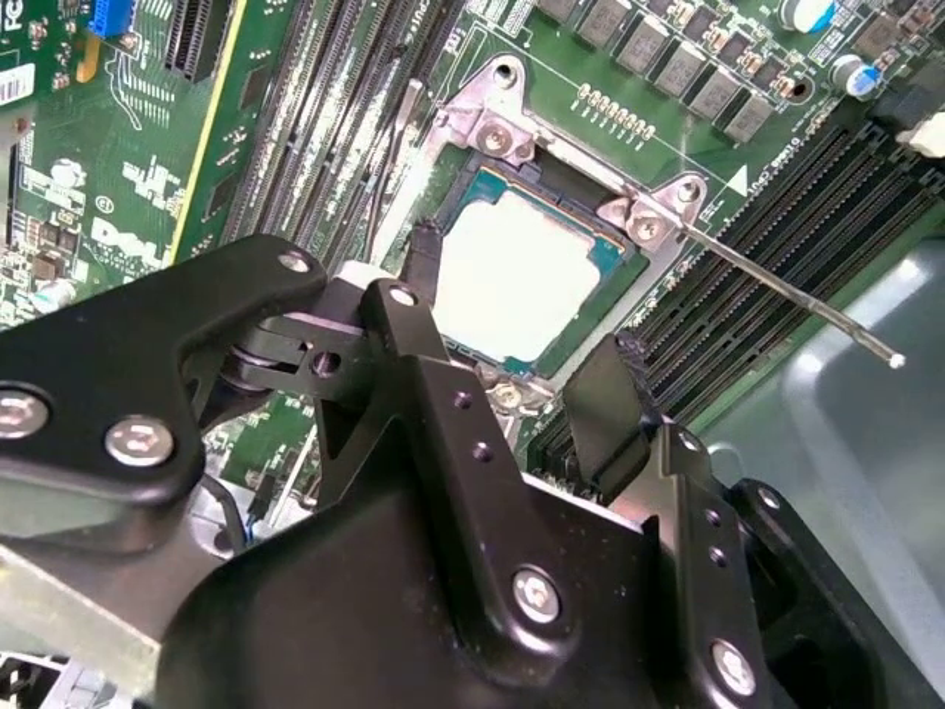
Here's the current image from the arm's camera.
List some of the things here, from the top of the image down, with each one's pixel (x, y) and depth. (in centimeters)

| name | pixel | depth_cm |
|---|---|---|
| cylindrical capacitor | [860, 80] | 12.6 |
| green motherboard | [141, 138] | 15.5 |
| cylindrical capacitor | [67, 173] | 16.1 |
| cylindrical capacitor | [55, 296] | 18.3 |

